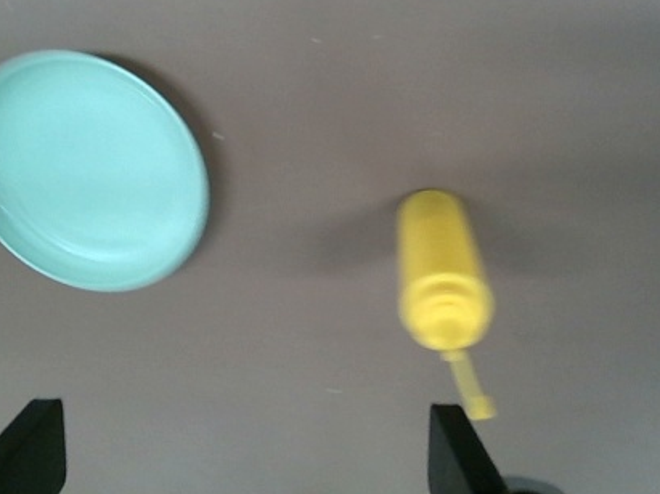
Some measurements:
Please say distance from gripper finger tip until the yellow squeeze bottle at 445,292. (in cm) -> 20.5 cm.
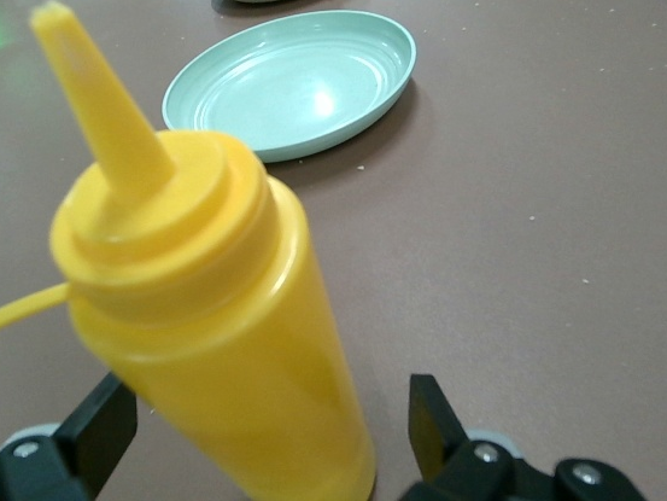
Please say distance from gripper finger tip until the nozzle at 129,153. (in cm) -> 11.8 cm.
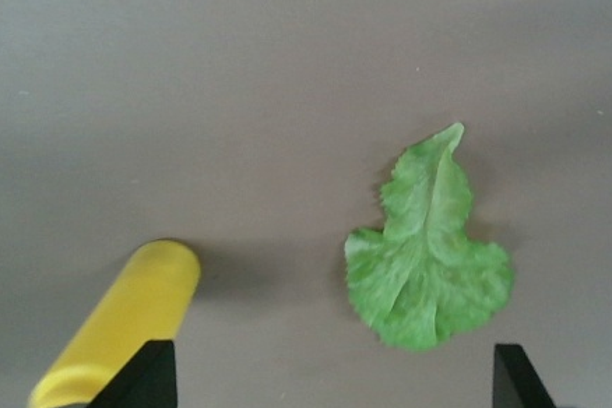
Please say distance from gripper finger tip until the leaf at 422,282. (in cm) -> 22.6 cm.
